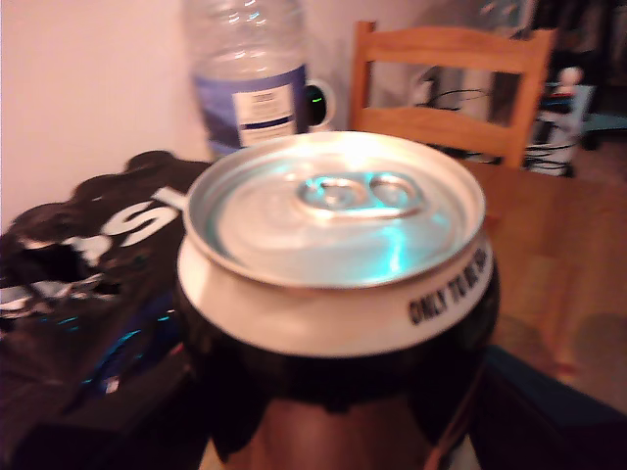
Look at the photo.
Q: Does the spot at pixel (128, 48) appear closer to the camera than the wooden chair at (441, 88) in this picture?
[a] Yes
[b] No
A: a
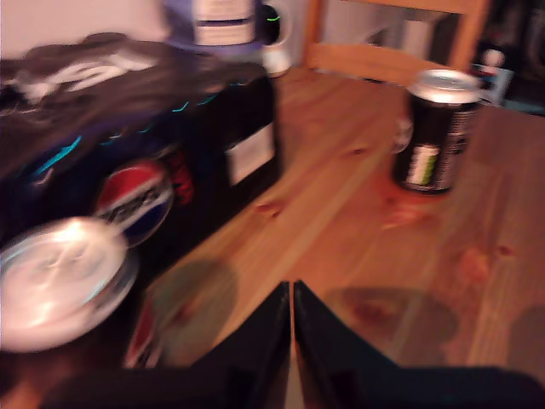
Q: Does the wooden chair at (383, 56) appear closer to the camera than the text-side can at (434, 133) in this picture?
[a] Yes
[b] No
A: b
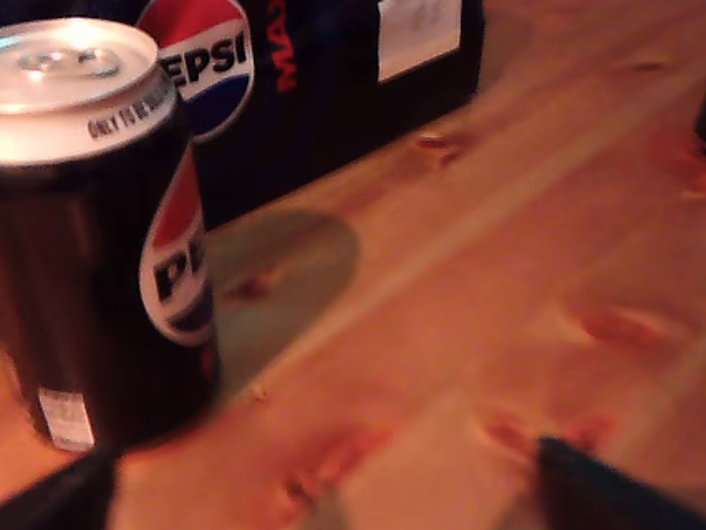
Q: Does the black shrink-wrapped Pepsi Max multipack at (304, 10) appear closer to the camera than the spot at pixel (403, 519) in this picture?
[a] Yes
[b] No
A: b
